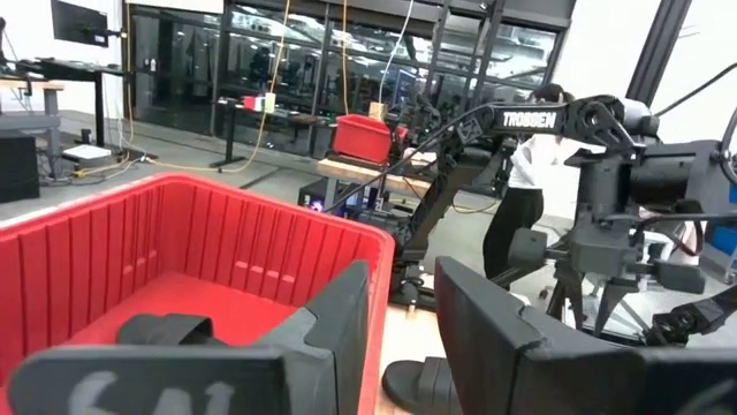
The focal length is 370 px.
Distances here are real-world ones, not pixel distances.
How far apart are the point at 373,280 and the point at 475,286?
1.513 feet

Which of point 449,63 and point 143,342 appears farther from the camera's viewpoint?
point 449,63

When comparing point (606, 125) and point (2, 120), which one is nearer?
point (606, 125)

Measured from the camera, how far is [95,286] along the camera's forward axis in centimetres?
55.7

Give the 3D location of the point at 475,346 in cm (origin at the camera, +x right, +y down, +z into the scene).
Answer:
(2.1, 2.7, 7.5)

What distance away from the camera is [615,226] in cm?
41.4

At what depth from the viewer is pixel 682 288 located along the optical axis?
400 millimetres

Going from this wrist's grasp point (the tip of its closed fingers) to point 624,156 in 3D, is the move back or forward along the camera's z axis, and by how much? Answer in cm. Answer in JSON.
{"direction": "forward", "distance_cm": 30.2}

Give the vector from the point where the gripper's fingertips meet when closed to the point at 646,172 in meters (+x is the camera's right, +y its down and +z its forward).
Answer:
(0.287, -0.060, 0.287)

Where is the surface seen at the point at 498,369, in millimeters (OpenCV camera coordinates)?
(22, 28, 66)

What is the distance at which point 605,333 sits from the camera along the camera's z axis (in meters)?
0.871

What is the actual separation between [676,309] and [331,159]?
190.5cm

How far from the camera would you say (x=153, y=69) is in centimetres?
524.4

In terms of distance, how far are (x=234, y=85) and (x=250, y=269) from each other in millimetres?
5096

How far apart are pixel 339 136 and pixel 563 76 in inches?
143.90

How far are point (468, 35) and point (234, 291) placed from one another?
514.5cm

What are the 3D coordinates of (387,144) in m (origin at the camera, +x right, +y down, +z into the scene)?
(0.105, -0.422, 2.382)

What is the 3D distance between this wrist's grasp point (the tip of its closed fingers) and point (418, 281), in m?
0.811

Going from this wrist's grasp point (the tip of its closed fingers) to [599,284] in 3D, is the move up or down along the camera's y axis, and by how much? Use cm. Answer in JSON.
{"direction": "down", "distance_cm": 6.9}

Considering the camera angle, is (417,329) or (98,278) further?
(417,329)

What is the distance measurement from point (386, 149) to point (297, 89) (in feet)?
10.485

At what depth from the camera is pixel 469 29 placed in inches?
194.70

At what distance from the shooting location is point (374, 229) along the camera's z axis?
2.291ft

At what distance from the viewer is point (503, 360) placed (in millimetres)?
63

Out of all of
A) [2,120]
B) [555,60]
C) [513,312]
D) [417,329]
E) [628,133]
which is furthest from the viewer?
[555,60]

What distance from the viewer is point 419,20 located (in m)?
5.036

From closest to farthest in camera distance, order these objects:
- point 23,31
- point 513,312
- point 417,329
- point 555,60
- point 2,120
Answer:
point 513,312, point 417,329, point 2,120, point 23,31, point 555,60
